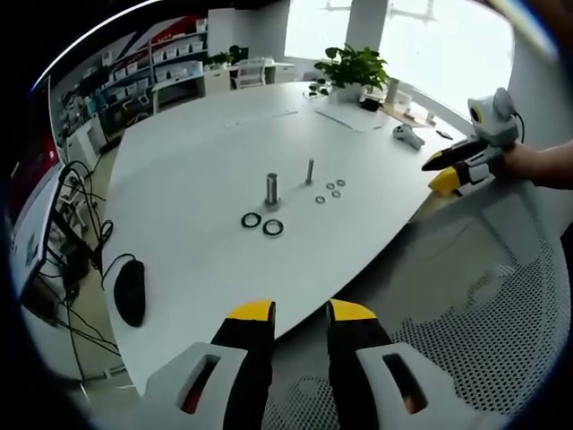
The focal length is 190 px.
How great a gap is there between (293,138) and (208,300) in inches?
18.63

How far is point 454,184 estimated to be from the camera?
18.5cm

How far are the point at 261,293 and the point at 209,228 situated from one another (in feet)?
0.48

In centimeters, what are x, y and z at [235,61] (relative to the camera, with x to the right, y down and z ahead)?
(-120.3, -306.9, 262.8)

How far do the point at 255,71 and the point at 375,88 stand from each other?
2639 mm

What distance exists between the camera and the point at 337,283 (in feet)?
0.85

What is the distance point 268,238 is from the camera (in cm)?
29.9

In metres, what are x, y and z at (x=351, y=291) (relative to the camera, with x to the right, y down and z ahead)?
(0.081, 0.109, 0.252)

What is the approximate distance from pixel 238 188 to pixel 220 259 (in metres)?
0.16

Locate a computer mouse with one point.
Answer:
(131,294)

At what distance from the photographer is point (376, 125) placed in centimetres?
68.3

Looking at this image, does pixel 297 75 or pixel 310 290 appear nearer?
pixel 310 290

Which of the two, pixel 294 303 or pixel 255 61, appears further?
pixel 255 61

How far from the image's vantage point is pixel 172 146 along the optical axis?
48.0 cm

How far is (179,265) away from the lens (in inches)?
9.90

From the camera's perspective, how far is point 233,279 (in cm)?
25.0

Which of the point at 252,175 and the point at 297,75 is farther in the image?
the point at 297,75

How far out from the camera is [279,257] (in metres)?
0.28
